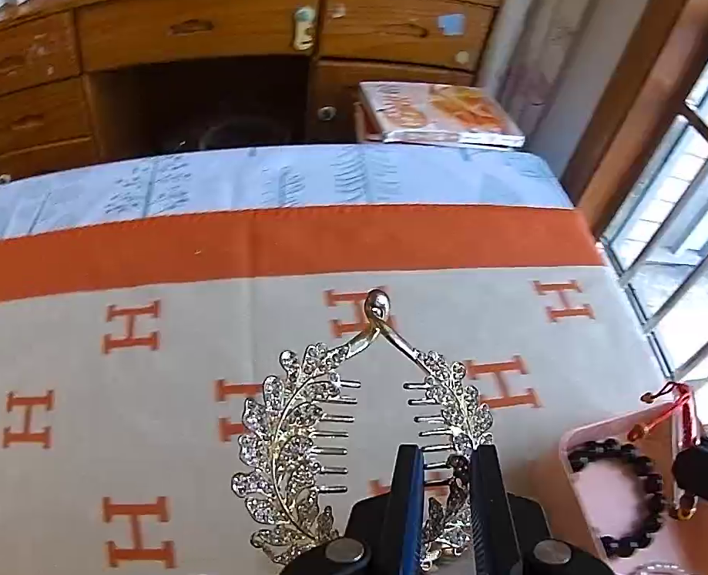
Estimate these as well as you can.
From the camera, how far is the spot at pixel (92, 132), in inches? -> 36.1
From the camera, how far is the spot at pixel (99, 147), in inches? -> 37.5
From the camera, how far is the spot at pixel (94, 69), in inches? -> 31.8
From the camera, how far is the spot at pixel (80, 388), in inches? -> 11.5
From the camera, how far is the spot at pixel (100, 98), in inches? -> 34.8
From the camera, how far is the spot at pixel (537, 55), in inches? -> 33.3
